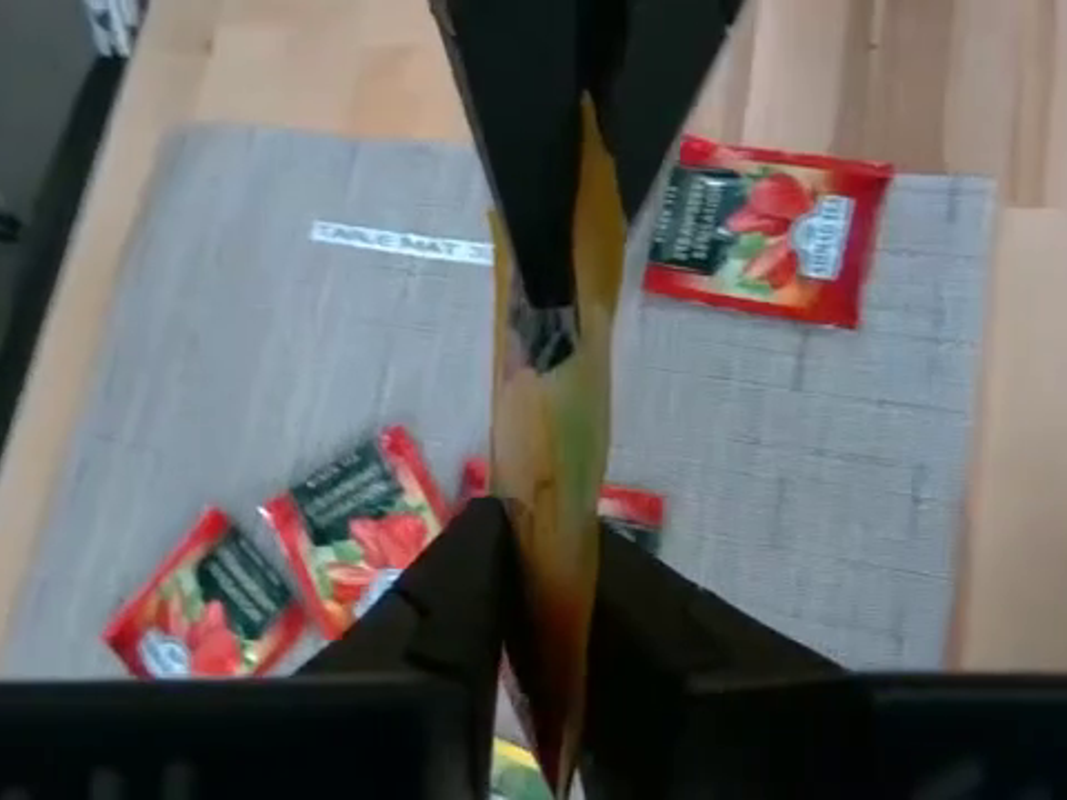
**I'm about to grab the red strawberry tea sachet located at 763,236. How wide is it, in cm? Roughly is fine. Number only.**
8

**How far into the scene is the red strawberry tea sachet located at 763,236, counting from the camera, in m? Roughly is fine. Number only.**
0.27

